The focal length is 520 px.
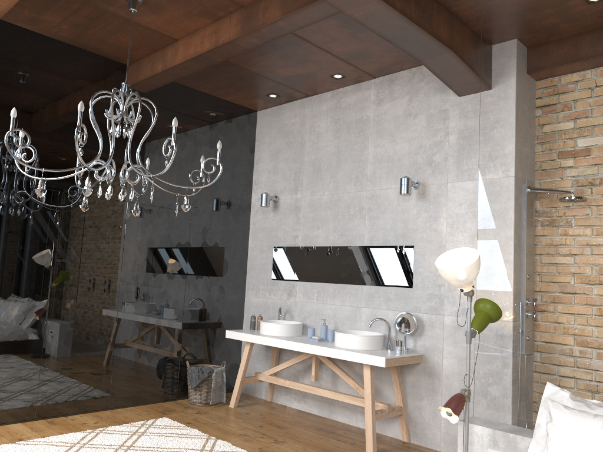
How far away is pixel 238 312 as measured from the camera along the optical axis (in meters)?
6.11

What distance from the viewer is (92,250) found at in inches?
192

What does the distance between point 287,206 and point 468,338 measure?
308 centimetres

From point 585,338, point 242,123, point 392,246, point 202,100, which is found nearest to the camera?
point 585,338

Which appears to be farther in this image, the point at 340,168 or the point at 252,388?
the point at 252,388

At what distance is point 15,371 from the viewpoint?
173 inches

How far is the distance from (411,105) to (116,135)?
2.63 meters

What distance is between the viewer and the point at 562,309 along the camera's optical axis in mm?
3160

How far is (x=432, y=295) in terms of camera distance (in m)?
4.48

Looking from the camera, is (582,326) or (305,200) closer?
(582,326)

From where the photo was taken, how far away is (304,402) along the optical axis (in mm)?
5355

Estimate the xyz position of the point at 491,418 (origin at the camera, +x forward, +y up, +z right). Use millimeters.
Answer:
(3381, -1248, 1233)

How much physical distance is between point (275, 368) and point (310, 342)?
0.71 meters

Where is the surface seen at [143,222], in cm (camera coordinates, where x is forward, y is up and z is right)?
(528, 4, -159)

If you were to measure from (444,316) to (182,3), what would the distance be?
10.7 ft

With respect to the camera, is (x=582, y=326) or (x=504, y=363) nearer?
(x=582, y=326)

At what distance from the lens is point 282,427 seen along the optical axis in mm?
4705

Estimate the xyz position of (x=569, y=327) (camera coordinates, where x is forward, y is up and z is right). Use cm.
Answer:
(312, -61, 160)

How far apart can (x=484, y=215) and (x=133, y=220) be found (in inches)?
132

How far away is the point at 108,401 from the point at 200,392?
880 millimetres

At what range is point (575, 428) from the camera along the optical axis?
254cm

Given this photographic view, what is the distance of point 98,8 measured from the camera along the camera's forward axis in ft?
13.5

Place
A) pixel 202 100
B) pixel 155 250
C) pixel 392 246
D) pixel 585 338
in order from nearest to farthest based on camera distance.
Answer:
pixel 585 338 → pixel 392 246 → pixel 155 250 → pixel 202 100
